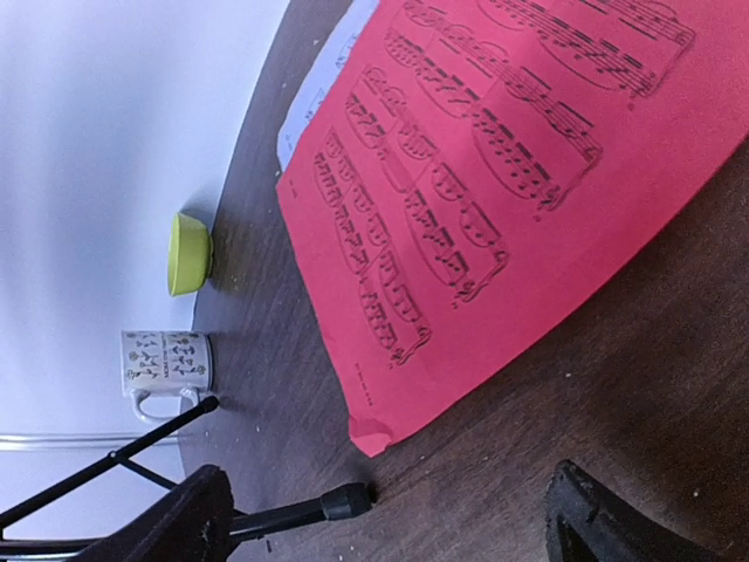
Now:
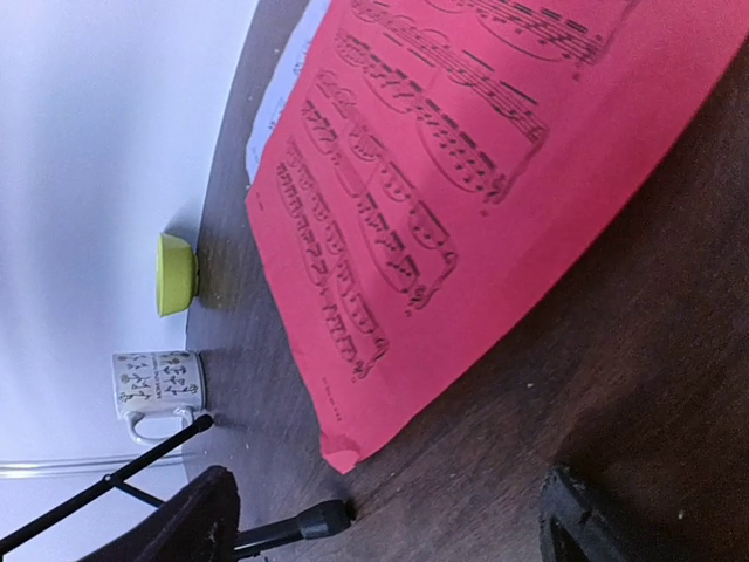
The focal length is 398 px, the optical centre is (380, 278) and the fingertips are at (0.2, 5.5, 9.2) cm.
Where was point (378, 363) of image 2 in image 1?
[419, 351]
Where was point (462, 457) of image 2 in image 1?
[497, 440]
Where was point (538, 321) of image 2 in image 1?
[581, 318]
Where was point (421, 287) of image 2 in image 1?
[470, 281]
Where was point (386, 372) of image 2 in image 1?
[427, 360]
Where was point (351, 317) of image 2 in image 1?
[393, 306]
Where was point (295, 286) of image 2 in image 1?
[330, 273]
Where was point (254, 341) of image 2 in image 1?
[275, 325]
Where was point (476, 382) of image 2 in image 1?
[517, 371]
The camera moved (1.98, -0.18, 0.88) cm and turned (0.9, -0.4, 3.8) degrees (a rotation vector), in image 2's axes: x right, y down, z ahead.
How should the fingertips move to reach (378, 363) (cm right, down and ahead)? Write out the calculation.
Match in image 1: (419, 351)
Lens distortion: small
With the camera's turn undone = (419, 351) rotated by (-0.9, 0.4, -3.8) degrees = (427, 355)
Disparity in x = 427 - 378 = 49 px
Pixels from centre = 427 - 380 = 47 px
Depth = (focal length * move right - pixels from centre * move ahead) / disparity = (398 * 1.98 - 47 * 0.88) / 49 = (788.04 - 41.36) / 49 = 746.68 / 49 = 15.2 cm
Right of the camera = (x - centre x) * depth / focal length = (378 - 380) * 15.2 / 398 = -0.1 cm
Down from the camera = (y - centre y) * depth / focal length = (363 - 278) * 15.2 / 398 = 3.2 cm
Offset = (right, down, depth) - fingertips = (-0.1, 3.2, 15.2) - (0.2, 5.5, 9.2) = (-0.3, -2.3, 6.0) cm
Between the fingers? no
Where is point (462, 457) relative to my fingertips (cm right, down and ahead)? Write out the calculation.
Match in image 1: (497, 440)
Lens distortion: too large to triangulate
Estimated depth: about 12.1 cm
Right of the camera: about 2.7 cm
Down from the camera: about 5.9 cm
Offset = (right, down, depth) - fingertips = (2.7, 5.9, 12.1) - (0.2, 5.5, 9.2) = (2.5, 0.4, 2.9) cm
Between the fingers? no
